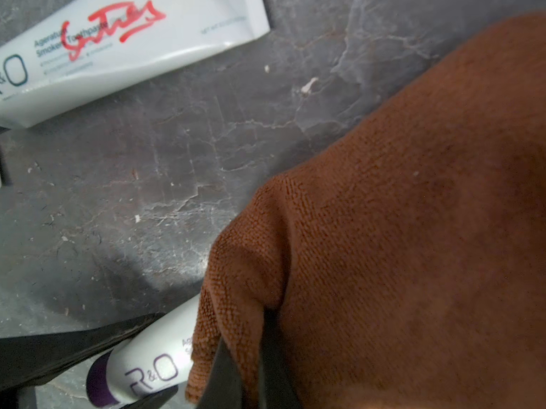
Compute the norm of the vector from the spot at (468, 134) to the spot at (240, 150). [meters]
0.086
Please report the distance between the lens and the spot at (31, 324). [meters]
0.171
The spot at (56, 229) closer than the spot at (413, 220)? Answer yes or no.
no
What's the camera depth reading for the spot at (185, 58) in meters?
0.102
